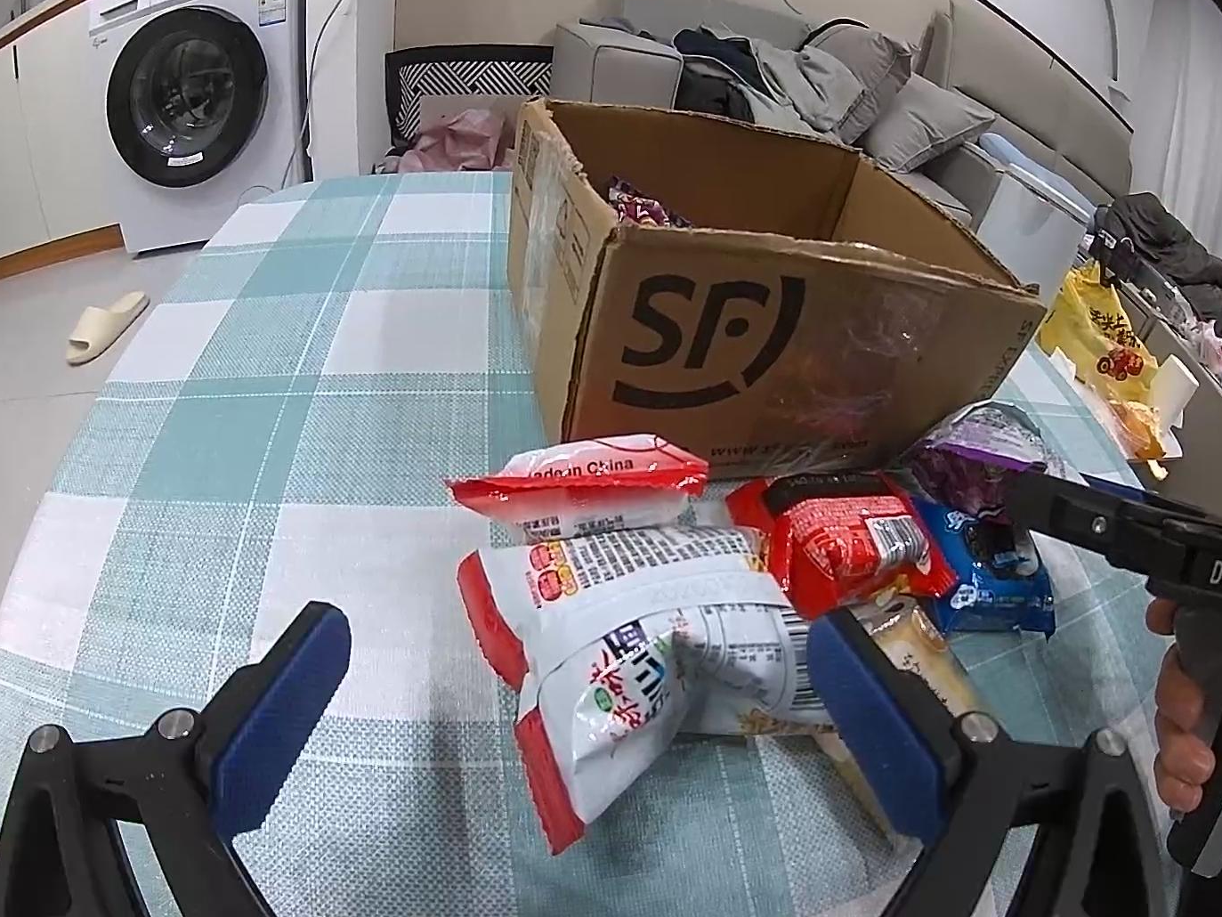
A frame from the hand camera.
1. In standard image coordinates, is the x value of the cardboard box at pixel column 827, row 316 greater than half the image width?
Yes.
2. Suppose a light puff of air blows the red Oreo packet at pixel column 847, row 537 slightly toward the camera's right. Do the red Oreo packet at pixel column 847, row 537 and the red-white packet at pixel column 625, row 481 end up further apart or closer together?
Further apart.
3. To move the view from the red Oreo packet at pixel column 847, row 537 over to the red-white packet at pixel column 625, row 481, should the frame pan right or left?
Left.
